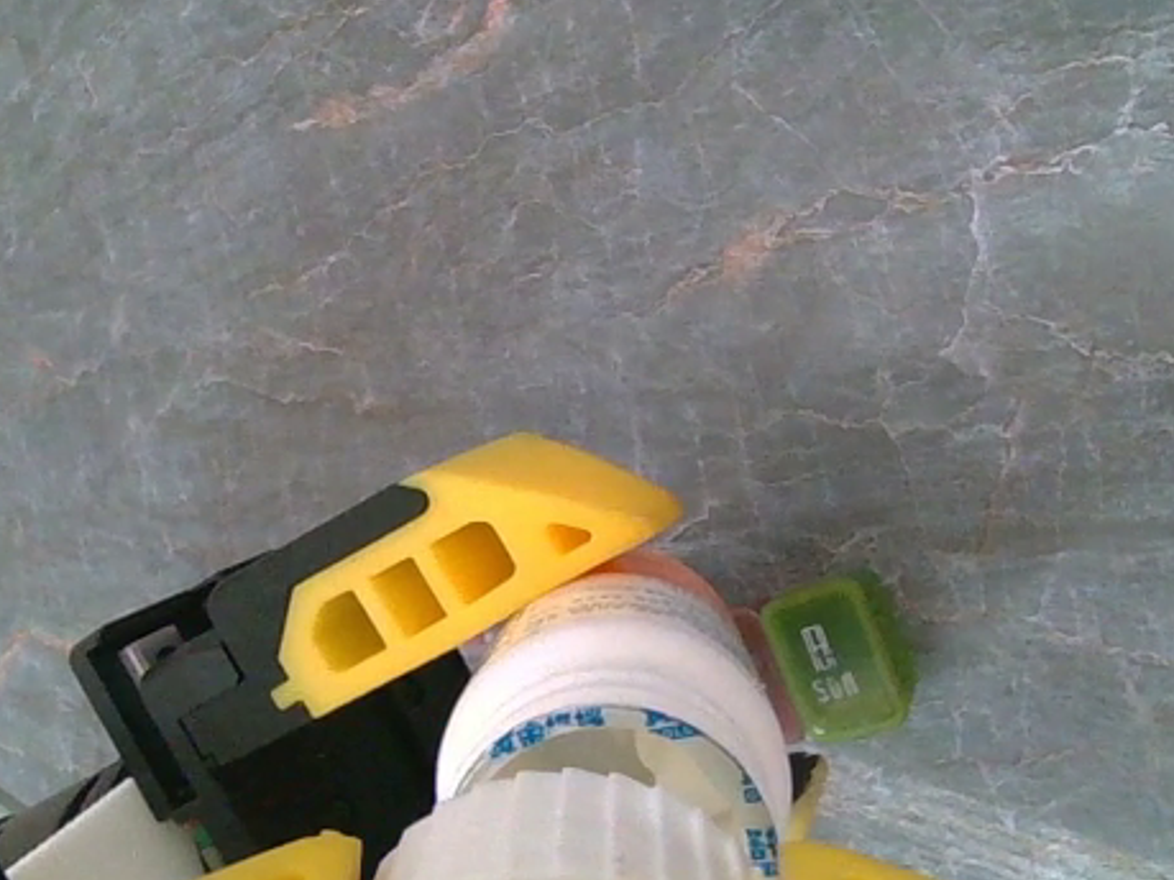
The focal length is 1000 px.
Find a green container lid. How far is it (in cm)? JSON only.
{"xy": [840, 656], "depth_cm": 25.6}
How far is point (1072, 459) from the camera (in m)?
0.239
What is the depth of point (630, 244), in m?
0.295
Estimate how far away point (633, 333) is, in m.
0.300
